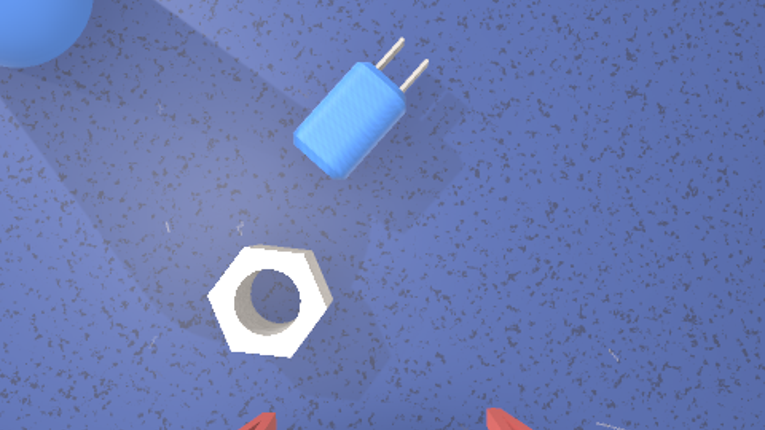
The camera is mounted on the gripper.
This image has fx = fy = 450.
How distant is the nut from the gripper fingertips? Measure in mm. Leave out the unit. -> 68
Would you say the plug is left or right of the gripper? -> left
Should the gripper go up or down in the onboard camera view so it's aimed squarely at the plug? -> up
Lateral offset, tool tip to the spot at pixel x=152, y=271? Measure in mm. Leave out the unit. Use signs: + is right. -> -96
Compared with the jaws, is the spot at pixel x=54, y=134 on the left or the right? -> left
